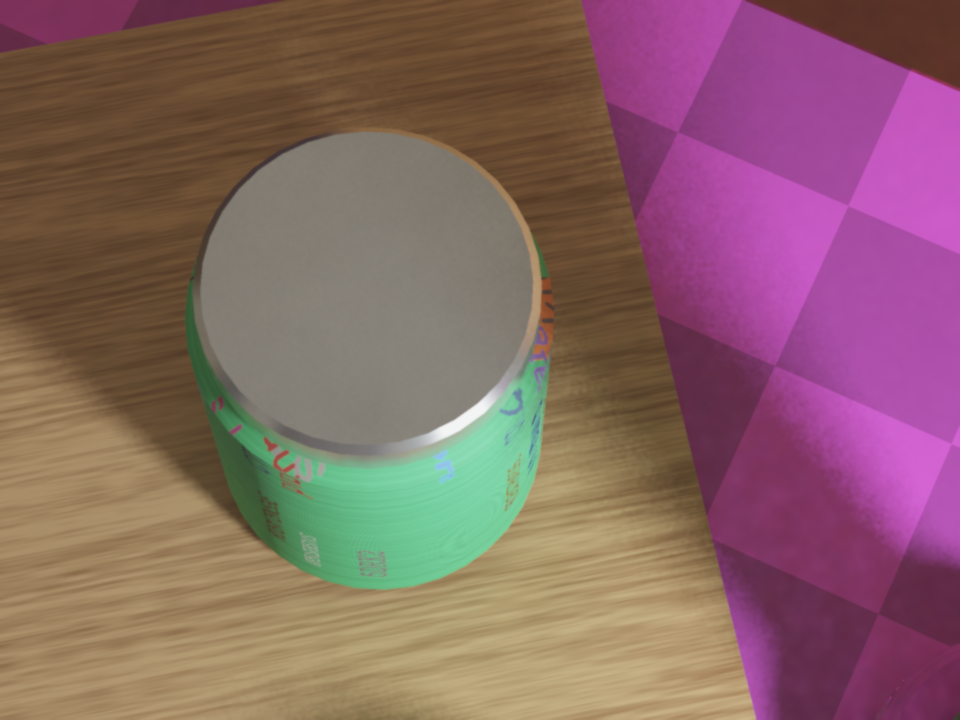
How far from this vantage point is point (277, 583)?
719mm

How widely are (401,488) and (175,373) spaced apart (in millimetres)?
140

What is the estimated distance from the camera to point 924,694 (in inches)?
26.61

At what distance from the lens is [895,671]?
2.340ft

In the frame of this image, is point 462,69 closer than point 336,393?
No

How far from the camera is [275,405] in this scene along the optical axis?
1.977ft

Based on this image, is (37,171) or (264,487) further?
(37,171)

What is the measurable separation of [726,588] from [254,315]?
179 mm

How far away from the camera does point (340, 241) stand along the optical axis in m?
0.615

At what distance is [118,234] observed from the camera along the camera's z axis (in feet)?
2.461

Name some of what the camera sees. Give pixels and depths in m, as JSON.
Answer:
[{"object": "jar", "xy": [373, 355], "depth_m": 0.607}]

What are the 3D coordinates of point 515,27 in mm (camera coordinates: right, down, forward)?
(10, -98, 771)

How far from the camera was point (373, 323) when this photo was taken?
1.999ft

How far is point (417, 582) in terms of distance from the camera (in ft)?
2.329

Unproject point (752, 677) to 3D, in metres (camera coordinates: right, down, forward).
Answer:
(0.074, 0.086, 0.712)

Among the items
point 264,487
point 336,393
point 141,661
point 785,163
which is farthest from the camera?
point 785,163

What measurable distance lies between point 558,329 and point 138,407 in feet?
0.393

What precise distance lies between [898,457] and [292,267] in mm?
205
